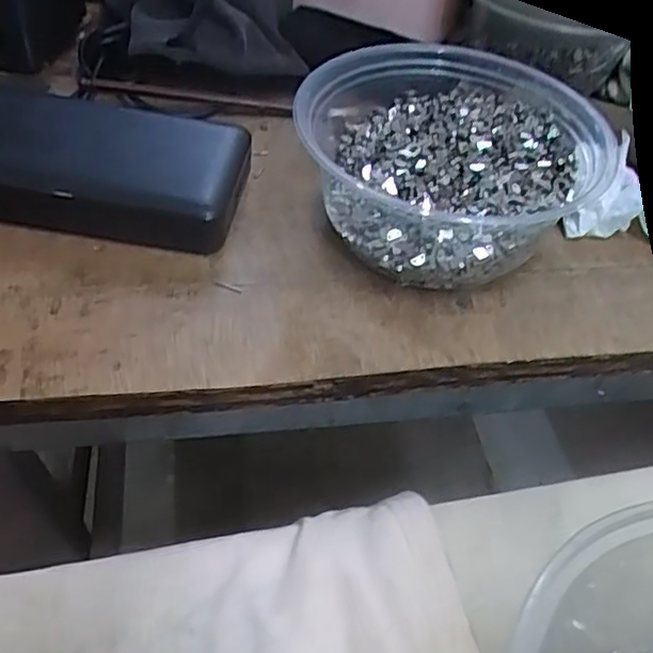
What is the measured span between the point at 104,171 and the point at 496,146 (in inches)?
6.94

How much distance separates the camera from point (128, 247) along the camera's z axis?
309 mm

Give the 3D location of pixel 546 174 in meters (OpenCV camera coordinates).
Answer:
(0.096, -0.066, 0.303)

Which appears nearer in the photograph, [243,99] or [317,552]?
[317,552]

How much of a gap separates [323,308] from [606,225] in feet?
0.488

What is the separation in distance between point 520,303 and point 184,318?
0.474ft

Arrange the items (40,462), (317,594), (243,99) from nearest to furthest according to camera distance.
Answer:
(317,594)
(243,99)
(40,462)

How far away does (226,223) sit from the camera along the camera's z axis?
0.314m

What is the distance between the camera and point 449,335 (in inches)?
11.44

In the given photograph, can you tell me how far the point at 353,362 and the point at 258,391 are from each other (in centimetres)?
3.9

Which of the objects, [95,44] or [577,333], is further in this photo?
[95,44]

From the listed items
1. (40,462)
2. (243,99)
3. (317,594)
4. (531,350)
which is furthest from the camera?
(40,462)

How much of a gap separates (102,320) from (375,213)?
0.124 m

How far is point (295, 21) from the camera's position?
16.34 inches

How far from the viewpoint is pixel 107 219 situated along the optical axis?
0.306 metres

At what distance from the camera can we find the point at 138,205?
29.7 centimetres

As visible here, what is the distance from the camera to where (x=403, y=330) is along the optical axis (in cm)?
29.0

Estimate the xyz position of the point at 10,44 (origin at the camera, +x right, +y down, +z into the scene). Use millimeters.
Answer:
(-163, -145, 358)

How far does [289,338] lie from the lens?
28.0 cm

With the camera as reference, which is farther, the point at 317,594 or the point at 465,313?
the point at 465,313

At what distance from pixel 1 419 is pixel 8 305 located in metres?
0.051

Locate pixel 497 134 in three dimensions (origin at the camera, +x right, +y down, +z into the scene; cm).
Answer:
(7.9, -8.8, 32.1)

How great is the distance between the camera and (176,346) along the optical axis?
0.895ft
